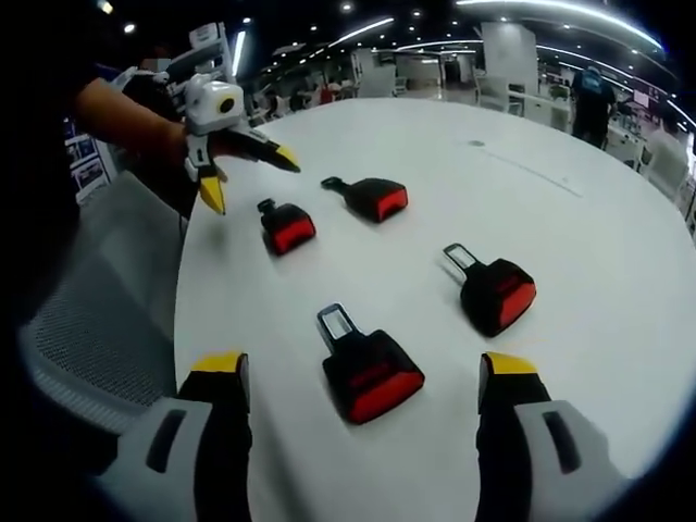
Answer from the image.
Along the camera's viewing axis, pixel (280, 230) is 238 mm out.
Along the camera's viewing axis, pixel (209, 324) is 196 mm out.
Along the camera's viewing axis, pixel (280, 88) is 4060 mm out.
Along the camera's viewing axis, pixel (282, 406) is 133 mm out.
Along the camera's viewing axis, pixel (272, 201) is 350 mm out.
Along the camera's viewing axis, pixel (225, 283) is 237 mm out.
